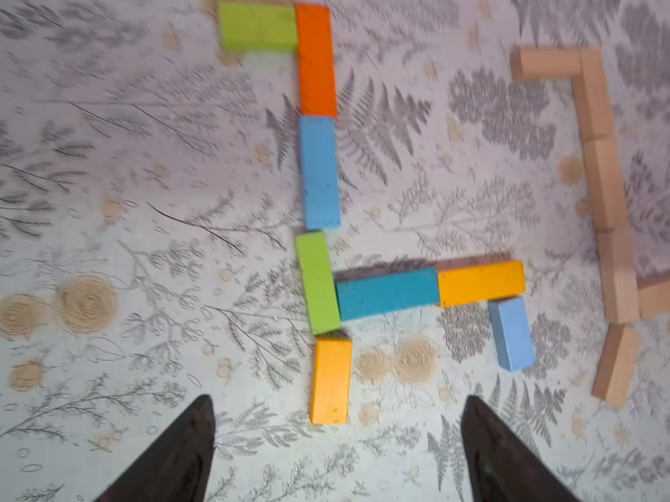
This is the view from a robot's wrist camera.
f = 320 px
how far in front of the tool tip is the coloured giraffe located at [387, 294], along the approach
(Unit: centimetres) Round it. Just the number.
15
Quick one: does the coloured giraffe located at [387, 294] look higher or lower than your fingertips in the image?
higher
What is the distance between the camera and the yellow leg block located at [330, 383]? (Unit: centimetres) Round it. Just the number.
25
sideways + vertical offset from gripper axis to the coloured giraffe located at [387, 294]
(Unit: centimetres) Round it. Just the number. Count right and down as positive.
4, 8
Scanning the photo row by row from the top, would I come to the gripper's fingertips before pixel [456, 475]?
yes
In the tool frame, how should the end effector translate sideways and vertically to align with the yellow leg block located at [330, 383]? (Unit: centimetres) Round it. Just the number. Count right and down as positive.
-1, 13
